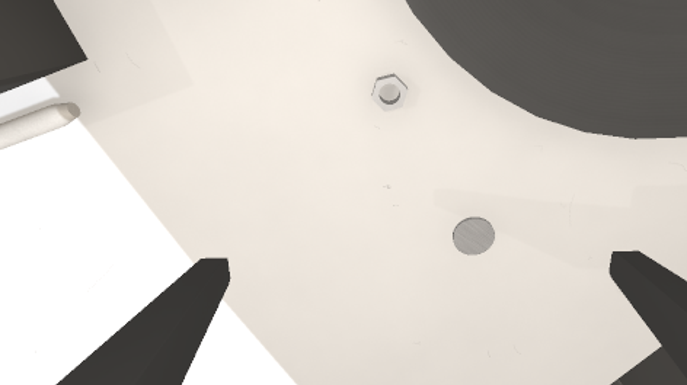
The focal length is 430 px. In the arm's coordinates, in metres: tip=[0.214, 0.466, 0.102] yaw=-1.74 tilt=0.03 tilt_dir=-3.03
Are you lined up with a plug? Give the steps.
Plug: at (21, 128)
Where the gripper would land: (402, 154)
Gap right in the image ≈ -0.149 m
Gap up in the image ≈ 0.016 m
Image right, in the arm's axes = (cos(yaw), sin(yaw)) = (cos(-1.74), sin(-1.74)) = (-0.168, -0.986)
Image up, in the arm's axes = (-sin(yaw), cos(yaw)) = (0.986, -0.168)
Move = gap right × image right + gap up × image up = -0.149 × (-0.168, -0.986) + 0.016 × (0.986, -0.168) = (0.041, 0.144) m
Target = tip + move = (0.214, 0.466) + (0.041, 0.144) = (0.255, 0.610) m
Distance to move = √(0.041² + 0.144²) = 0.150 m
Lined up (within 0.02 m)? 0.150 ≥ 0.02, so no
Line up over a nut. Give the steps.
Nut: at (396, 100)
Where the gripper would land: (402, 154)
Gap right in the image ≈ -0.003 m
Gap up in the image ≈ 0.025 m
Image right, in the arm's axes = (cos(yaw), sin(yaw)) = (cos(-1.74), sin(-1.74)) = (-0.168, -0.986)
Image up, in the arm's axes = (-sin(yaw), cos(yaw)) = (0.986, -0.168)
Move = gap right × image right + gap up × image up = -0.003 × (-0.168, -0.986) + 0.025 × (0.986, -0.168) = (0.025, -0.001) m
Target = tip + move = (0.214, 0.466) + (0.025, -0.001) = (0.239, 0.465) m
Distance to move = √(0.025² + (-0.001)²) = 0.025 m
Already lined up (within 0.02 m)? 0.025 ≥ 0.02, so no
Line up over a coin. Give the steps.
Coin: at (473, 236)
Where the gripper would land: (402, 154)
Gap right in the image ≈ 0.033 m
Gap up in the image ≈ -0.040 m
Image right, in the arm's axes = (cos(yaw), sin(yaw)) = (cos(-1.74), sin(-1.74)) = (-0.168, -0.986)
Image up, in the arm's axes = (-sin(yaw), cos(yaw)) = (0.986, -0.168)
Move = gap right × image right + gap up × image up = 0.033 × (-0.168, -0.986) + (-0.040) × (0.986, -0.168) = (-0.045, -0.026) m
Target = tip + move = (0.214, 0.466) + (-0.045, -0.026) = (0.169, 0.440) m
Distance to move = √((-0.045)² + (-0.026)²) = 0.052 m
Already lined up (within 0.02 m)? 0.052 ≥ 0.02, so no
